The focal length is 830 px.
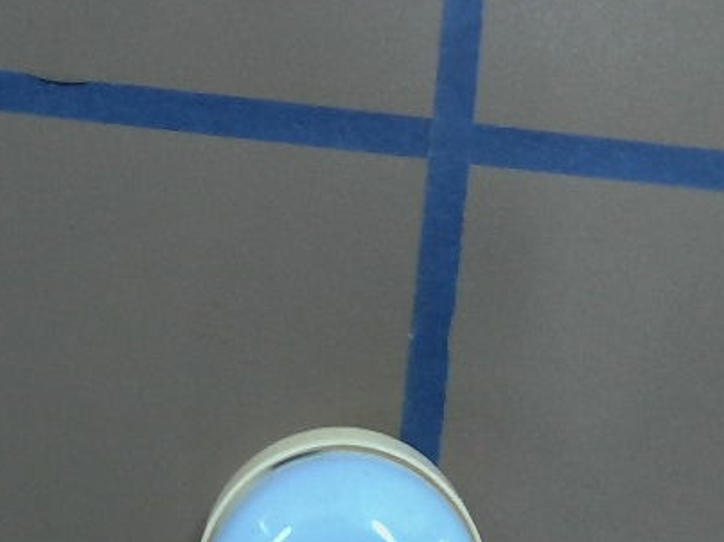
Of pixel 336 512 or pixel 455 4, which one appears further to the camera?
pixel 455 4

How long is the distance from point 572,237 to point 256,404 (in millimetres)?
84

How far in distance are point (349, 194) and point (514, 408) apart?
0.207 feet

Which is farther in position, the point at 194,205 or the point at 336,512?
the point at 194,205

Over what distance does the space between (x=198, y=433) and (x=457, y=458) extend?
0.199 feet

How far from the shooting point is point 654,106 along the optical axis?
202 mm

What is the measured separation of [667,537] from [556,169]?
8.9 cm

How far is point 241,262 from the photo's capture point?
0.640 ft

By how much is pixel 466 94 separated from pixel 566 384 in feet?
0.238

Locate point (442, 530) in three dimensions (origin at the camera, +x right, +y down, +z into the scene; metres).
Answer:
(0.016, 0.051, 0.170)

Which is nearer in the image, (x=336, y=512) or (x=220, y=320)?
(x=336, y=512)

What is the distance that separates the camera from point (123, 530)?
0.633ft

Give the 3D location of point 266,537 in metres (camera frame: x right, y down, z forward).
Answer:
(-0.019, 0.052, 0.164)

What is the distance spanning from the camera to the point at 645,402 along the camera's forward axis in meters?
0.202

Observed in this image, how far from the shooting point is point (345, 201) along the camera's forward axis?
0.646 feet

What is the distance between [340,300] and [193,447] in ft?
0.160

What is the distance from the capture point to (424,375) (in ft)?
0.650

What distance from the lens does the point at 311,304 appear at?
196 millimetres

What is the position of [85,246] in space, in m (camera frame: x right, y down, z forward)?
(-0.066, -0.006, 0.192)

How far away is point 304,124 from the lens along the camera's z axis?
0.644 feet

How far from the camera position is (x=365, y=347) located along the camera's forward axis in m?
0.197
